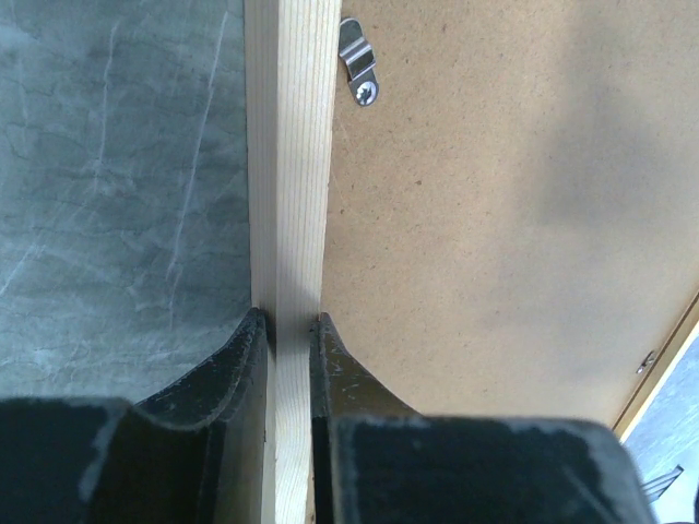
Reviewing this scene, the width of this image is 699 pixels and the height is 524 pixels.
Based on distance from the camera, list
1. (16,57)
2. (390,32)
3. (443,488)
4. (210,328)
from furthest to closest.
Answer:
1. (210,328)
2. (390,32)
3. (16,57)
4. (443,488)

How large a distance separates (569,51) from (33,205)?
0.527 feet

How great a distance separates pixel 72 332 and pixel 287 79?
0.293 ft

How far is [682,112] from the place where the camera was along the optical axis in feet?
0.682

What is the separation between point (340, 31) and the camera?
4.39 inches

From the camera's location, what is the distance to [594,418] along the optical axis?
37.5 centimetres

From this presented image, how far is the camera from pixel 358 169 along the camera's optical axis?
13.6 centimetres

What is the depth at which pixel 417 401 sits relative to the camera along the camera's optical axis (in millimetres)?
223

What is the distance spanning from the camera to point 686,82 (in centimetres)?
19.7

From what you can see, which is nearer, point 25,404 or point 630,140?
point 25,404

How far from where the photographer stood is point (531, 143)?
0.552 feet

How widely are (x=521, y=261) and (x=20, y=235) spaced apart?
18.0cm

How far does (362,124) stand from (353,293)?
0.058m

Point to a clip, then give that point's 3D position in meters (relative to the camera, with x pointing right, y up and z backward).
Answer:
[357, 66], at (0.002, 0.049, -0.119)

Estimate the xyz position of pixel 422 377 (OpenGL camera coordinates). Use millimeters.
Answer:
(32, -52, -214)

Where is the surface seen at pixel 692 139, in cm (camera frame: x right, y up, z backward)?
(15.5, 5.6, -22.4)

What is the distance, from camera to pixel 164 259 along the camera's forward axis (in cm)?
12.8
